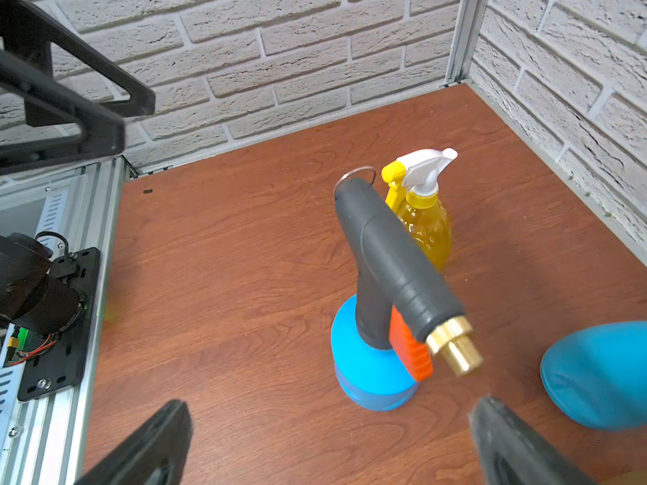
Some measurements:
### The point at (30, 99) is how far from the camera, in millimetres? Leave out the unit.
117

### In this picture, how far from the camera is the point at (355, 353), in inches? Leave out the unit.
10.6

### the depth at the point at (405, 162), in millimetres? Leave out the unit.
258

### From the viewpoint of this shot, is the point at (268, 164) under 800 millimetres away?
yes

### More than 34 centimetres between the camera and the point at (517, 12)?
yes

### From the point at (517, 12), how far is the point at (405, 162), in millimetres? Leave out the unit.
458

